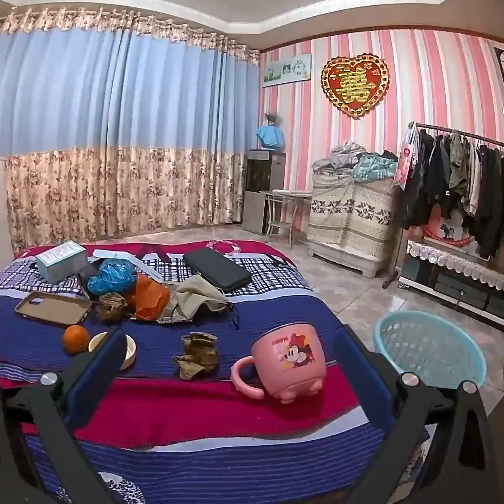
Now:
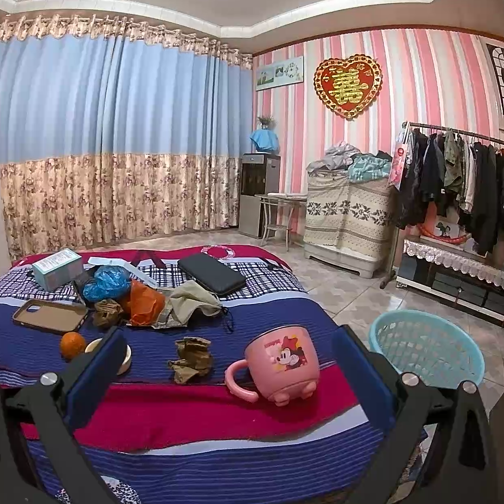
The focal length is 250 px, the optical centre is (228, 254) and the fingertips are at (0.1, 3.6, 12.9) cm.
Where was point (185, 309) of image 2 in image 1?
[190, 304]
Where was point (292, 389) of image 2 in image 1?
[298, 387]
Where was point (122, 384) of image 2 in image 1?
[126, 379]
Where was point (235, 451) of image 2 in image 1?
[240, 448]
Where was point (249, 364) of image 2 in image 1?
[256, 360]
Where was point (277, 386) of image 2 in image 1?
[283, 383]
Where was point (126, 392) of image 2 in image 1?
[130, 387]
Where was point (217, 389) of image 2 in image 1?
[223, 386]
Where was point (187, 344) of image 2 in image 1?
[194, 340]
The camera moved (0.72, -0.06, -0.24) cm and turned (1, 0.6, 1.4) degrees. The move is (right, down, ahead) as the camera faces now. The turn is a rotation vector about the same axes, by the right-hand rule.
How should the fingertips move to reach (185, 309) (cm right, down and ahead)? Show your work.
Same point in image 1: (190, 304)
Lens distortion: small
With the camera's turn undone = (190, 304) rotated by (-1, -0.6, -1.4) degrees = (188, 310)
Disparity in x = 188 - 185 = 3 px, too small to triangulate
Depth ≈ 37.2 cm
Right of the camera ≈ -6.6 cm
Down from the camera ≈ 8.5 cm
Offset = (right, down, depth) - fingertips = (-6.6, 8.5, 37.2) - (0.1, 3.6, 12.9) = (-6.7, 4.9, 24.3) cm
Between the fingers? no
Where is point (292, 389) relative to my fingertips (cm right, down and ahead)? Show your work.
Same point in image 1: (298, 387)
Lens distortion: too large to triangulate
Depth ≈ 21.5 cm
Right of the camera ≈ 6.3 cm
Down from the camera ≈ 13.3 cm
Offset = (right, down, depth) - fingertips = (6.3, 13.3, 21.5) - (0.1, 3.6, 12.9) = (6.2, 9.7, 8.6) cm
Between the fingers? no
